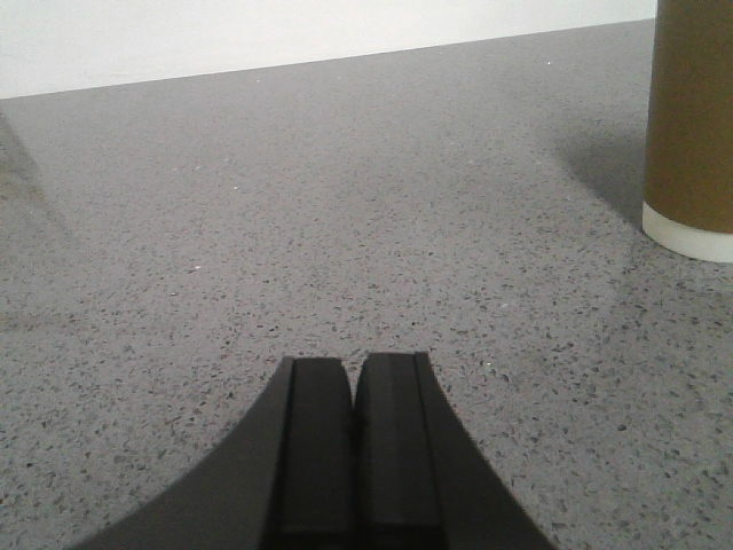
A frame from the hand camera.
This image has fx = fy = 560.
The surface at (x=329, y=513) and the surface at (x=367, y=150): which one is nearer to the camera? surface at (x=329, y=513)
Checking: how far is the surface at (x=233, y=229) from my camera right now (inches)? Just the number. 13.1
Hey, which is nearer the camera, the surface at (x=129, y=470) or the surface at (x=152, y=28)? surface at (x=129, y=470)
